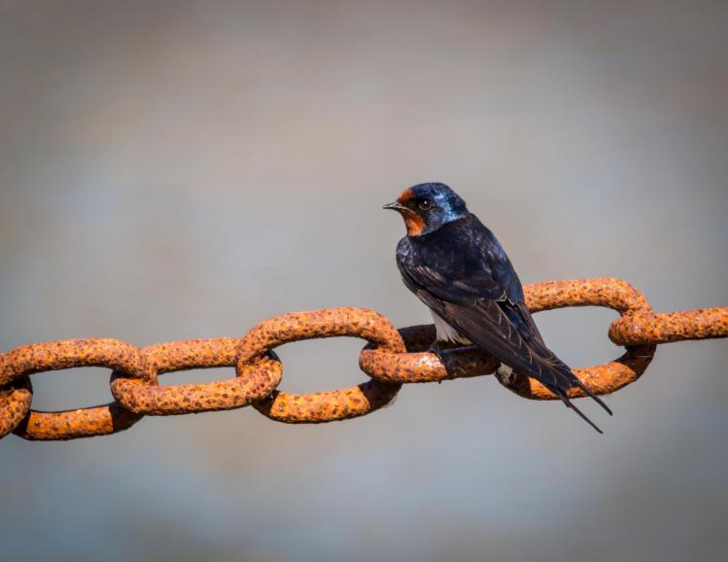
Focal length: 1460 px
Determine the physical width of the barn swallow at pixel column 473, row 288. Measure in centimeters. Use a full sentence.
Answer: To grasp the barn swallow at pixel column 473, row 288, the gripper must open about 5.6 cm.
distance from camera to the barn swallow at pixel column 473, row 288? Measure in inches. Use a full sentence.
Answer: Relative to the camera, the barn swallow at pixel column 473, row 288 sits at a depth of 27.2 in.
